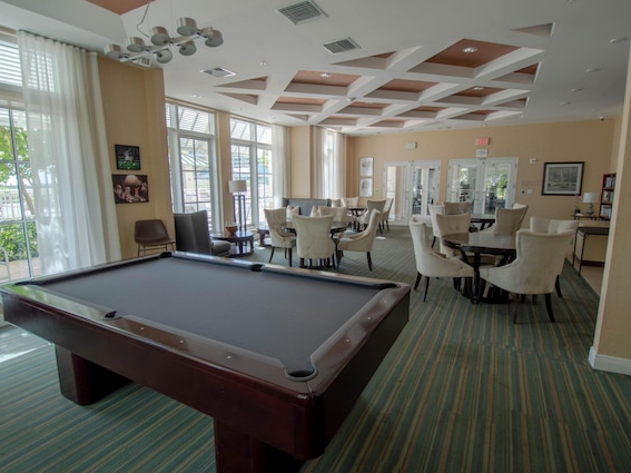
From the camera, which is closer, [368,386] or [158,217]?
[368,386]

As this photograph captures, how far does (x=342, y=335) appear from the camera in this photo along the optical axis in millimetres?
1388

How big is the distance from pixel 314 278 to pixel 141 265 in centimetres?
160

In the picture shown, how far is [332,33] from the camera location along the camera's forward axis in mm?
3677

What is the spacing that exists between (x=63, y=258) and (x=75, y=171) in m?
1.05

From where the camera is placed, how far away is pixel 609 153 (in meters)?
8.97

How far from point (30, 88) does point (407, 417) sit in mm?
4816

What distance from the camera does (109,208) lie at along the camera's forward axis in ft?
14.2

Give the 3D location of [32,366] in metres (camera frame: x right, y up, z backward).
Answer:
(-2.37, -1.09, -2.73)

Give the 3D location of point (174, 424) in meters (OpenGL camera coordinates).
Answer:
(-0.90, -1.20, -2.10)

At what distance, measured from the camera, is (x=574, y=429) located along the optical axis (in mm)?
2094

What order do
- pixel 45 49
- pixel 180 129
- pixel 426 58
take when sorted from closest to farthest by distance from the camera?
pixel 45 49
pixel 426 58
pixel 180 129

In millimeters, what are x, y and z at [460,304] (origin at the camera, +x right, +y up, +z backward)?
(1766, -830, -4158)

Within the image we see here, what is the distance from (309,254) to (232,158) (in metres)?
3.91

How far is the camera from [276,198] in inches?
372

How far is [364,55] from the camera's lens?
4.30m

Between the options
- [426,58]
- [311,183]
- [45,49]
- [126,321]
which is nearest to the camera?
[126,321]

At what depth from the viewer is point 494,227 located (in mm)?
6374

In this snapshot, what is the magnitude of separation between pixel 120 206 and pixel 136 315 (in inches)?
137

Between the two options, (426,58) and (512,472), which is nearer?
(512,472)

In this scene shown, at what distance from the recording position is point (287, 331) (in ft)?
5.08

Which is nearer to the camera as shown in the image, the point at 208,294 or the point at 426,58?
the point at 208,294

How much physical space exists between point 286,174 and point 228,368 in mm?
8712
